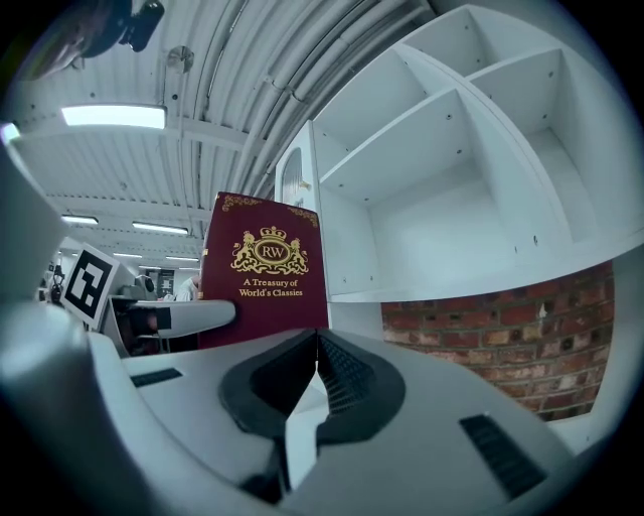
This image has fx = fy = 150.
[INFO] point (x=417, y=168) observed depth: 33.9 centimetres
[INFO] farther from lens, point (x=455, y=328) or point (x=315, y=141): point (x=315, y=141)
[INFO] distance camera to point (x=239, y=154): 155.9 centimetres
[INFO] point (x=369, y=229) camera range: 52.0 centimetres
[INFO] nearer the camera, point (x=445, y=222) or point (x=189, y=212): point (x=445, y=222)
